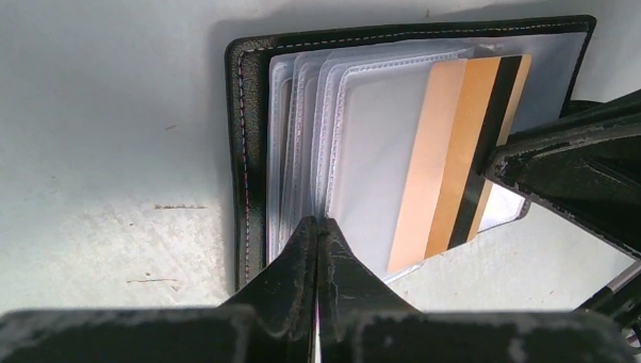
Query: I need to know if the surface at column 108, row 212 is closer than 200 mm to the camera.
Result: yes
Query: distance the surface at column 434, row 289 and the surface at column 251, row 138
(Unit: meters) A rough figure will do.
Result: around 0.15 m
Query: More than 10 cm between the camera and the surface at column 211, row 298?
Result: yes
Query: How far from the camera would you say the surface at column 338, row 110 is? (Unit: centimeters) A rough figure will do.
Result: around 13 cm
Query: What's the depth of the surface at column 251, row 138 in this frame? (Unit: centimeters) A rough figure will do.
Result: around 14 cm
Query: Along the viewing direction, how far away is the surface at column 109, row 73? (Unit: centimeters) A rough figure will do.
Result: around 11 cm
